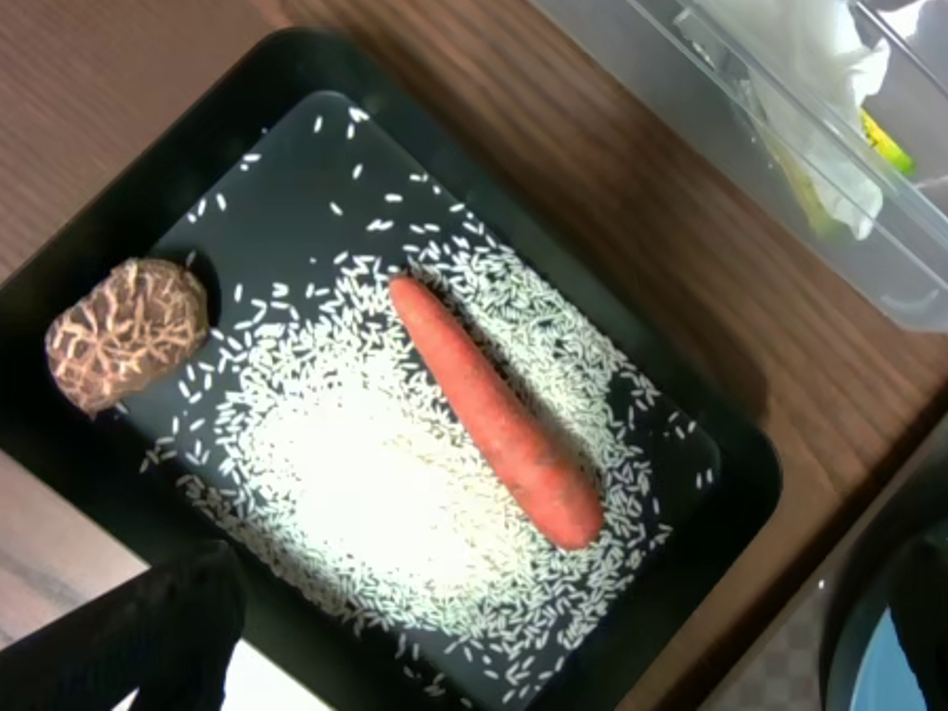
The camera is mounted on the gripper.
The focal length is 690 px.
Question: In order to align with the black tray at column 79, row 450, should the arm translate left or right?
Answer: left

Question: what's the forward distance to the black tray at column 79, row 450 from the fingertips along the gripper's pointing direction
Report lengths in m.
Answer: 0.145 m

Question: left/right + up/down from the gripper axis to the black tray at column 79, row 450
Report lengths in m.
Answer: left: 0.189 m / down: 0.085 m

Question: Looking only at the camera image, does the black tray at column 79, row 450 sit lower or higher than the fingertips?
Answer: higher

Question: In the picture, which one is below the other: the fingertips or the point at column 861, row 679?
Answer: the point at column 861, row 679

